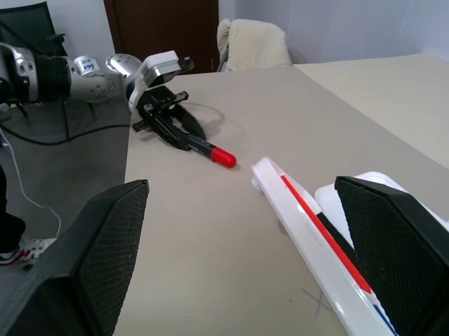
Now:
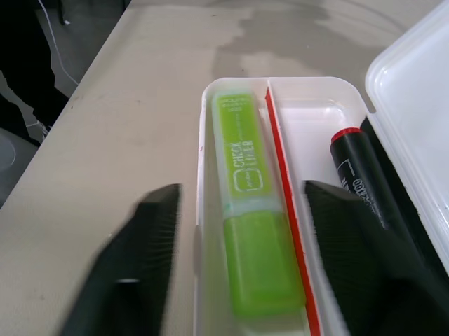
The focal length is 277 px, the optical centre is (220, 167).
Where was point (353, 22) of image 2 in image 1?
[285, 139]
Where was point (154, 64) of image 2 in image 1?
[171, 193]
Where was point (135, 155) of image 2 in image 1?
[185, 258]
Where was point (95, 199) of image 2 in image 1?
[174, 293]
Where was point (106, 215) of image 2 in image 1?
[185, 301]
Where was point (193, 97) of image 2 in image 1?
[206, 211]
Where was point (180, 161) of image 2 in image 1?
[216, 256]
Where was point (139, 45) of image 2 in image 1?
[154, 180]
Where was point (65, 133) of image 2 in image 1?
hidden
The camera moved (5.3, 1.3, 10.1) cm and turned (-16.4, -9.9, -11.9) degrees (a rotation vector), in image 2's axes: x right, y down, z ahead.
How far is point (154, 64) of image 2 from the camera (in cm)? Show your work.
Same point in image 1: (171, 193)
Lens distortion: small
Without the rotation = (171, 193) rotated by (16.4, 9.9, 11.9) degrees = (223, 108)
Parallax in x = 223 − 154 = 69 px
Pixels from centre = 223 − 220 = 3 px
Depth = (focal length × move right − pixels from centre × move ahead) / parallax = (277 × 5.3 − 3 × 10.1) / 69 = (1468.1 − 30.3) / 69 = 1437.8 / 69 = 20.8 cm
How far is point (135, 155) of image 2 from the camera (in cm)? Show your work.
Same point in image 1: (185, 258)
Lens distortion: small
Without the rotation = (185, 258) rotated by (16.4, 9.9, 11.9) degrees = (225, 172)
Parallax in x = 225 − 135 = 90 px
Pixels from centre = 225 − 220 = 5 px
Depth = (focal length × move right − pixels from centre × move ahead) / parallax = (277 × 5.3 − 5 × 10.1) / 90 = (1468.1 − 50.5) / 90 = 1417.6 / 90 = 15.8 cm
